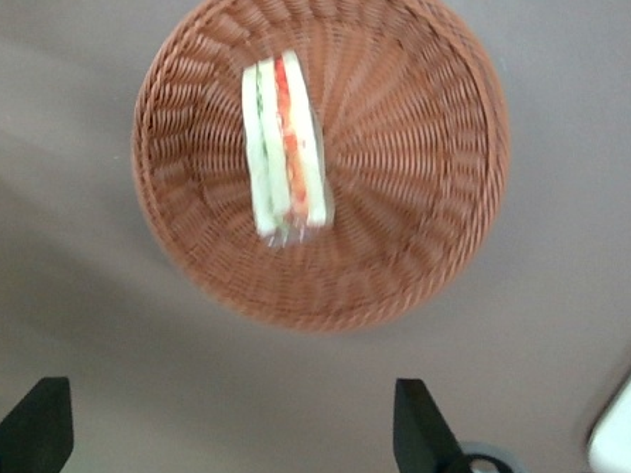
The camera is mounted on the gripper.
Prompt: Is the gripper to the left or right of the reddish-brown wicker basket at pixel (416, 146) in the image?
Response: left

Prompt: To end up at the sandwich at pixel (287, 146), should the reddish-brown wicker basket at pixel (416, 146) be nudged left or right?
Response: left

Prompt: up or down in the image to move the gripper away from the reddish-brown wicker basket at pixel (416, 146)?
Response: down

Prompt: Based on this camera view, which vertical direction (up or down) moves the gripper away from the sandwich at pixel (287, 146)?
Response: down

